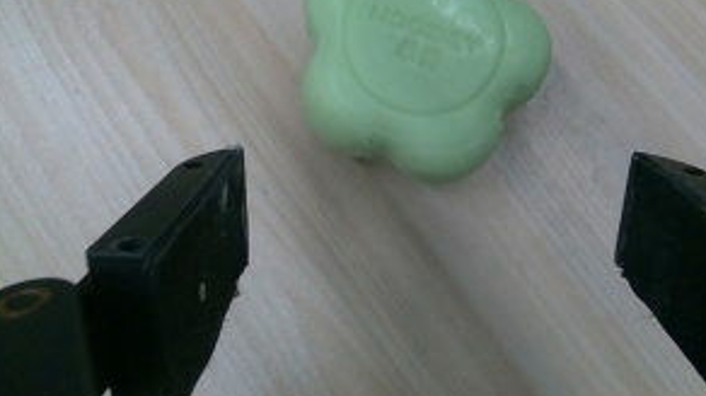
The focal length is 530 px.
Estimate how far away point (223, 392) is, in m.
0.148
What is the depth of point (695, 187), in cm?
8.0
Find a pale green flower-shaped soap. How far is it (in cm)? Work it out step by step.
Pixel: (433, 49)
Endpoints: (315, 54), (550, 54)
Span in pixels = 550 - 315 = 235 px
True span ~ 5.8 cm
Distance from the camera = focal length * true span / span in pixels = 530 * 5.8 / 235 = 13.1 cm
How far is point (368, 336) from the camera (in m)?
0.151
